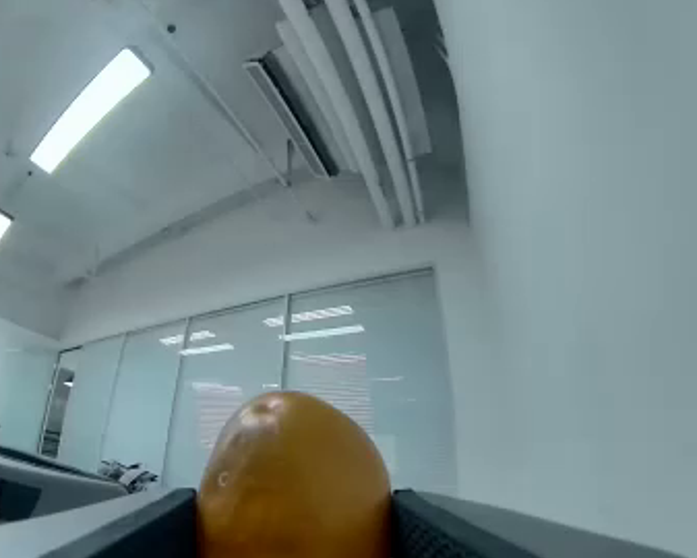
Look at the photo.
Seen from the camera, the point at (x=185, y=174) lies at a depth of 265.0 cm.
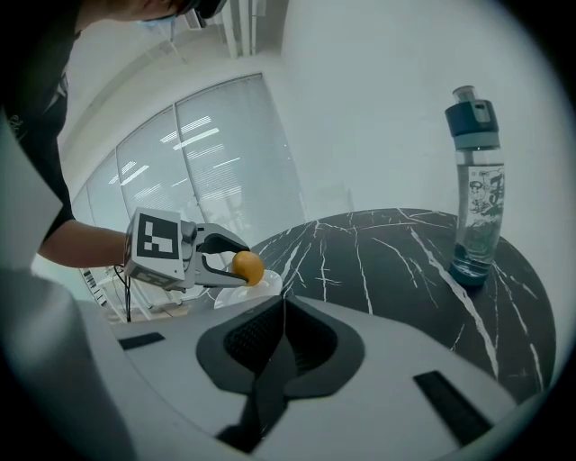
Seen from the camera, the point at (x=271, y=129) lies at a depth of 122.4 cm.
